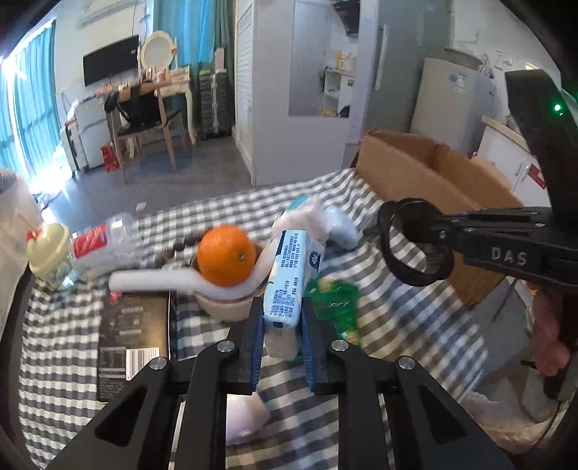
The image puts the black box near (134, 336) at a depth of 14.3 cm.
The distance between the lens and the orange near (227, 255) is 18.1 cm.
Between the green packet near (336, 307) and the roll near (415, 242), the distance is 8.3 cm.
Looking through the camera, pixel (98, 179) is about 150.5 cm away.
